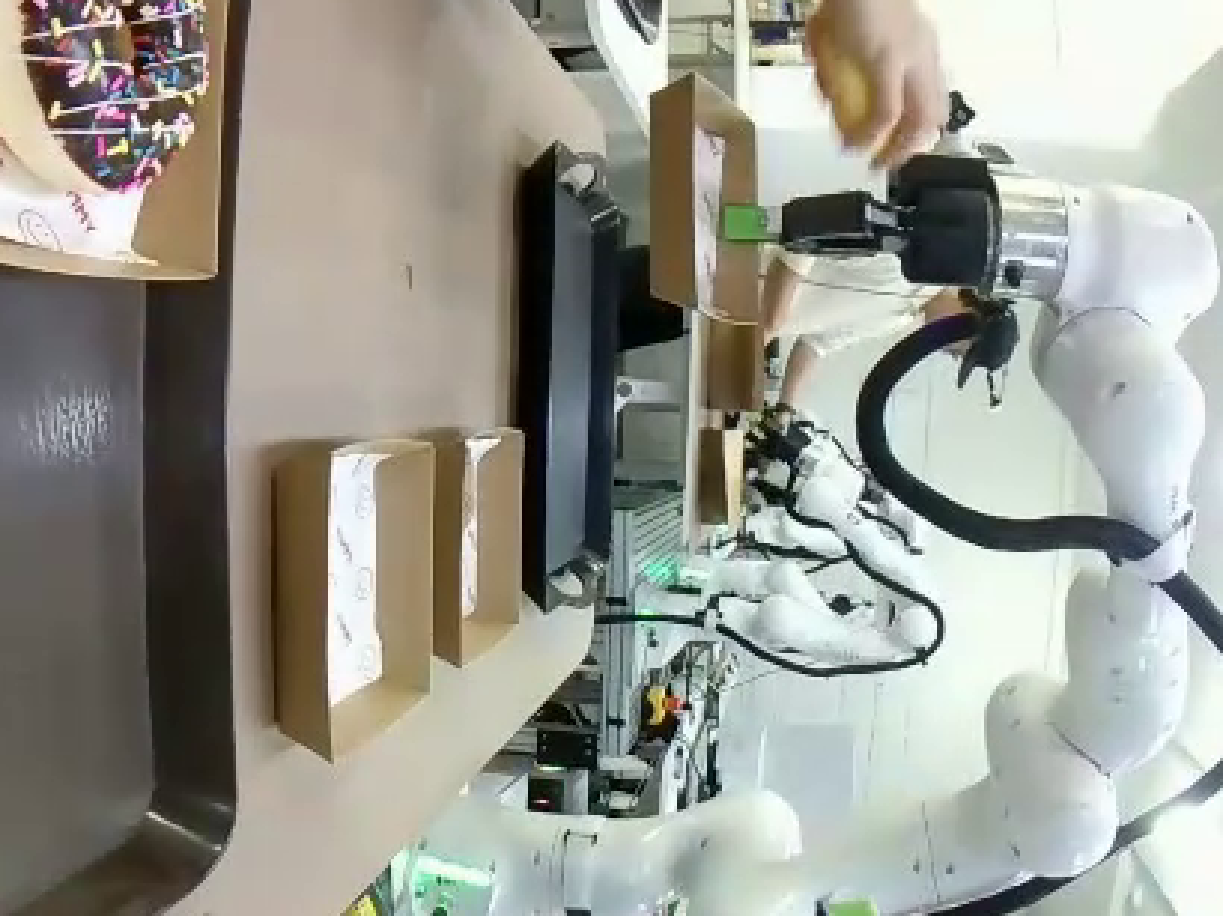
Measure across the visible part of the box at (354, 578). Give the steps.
True span ≈ 15.8 cm
Edges: (354, 443), (354, 750)
Apparent span = 750 - 443 = 307 px
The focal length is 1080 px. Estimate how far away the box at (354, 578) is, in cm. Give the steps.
Distance from the camera = focal length · true span / apparent span = 1080 · 15.8 / 307 = 55.6 cm
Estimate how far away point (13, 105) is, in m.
0.249
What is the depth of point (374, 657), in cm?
59.7
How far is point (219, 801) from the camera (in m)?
0.403
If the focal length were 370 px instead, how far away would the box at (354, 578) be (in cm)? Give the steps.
Distance from the camera = focal length · true span / apparent span = 370 · 15.8 / 307 = 19.0 cm
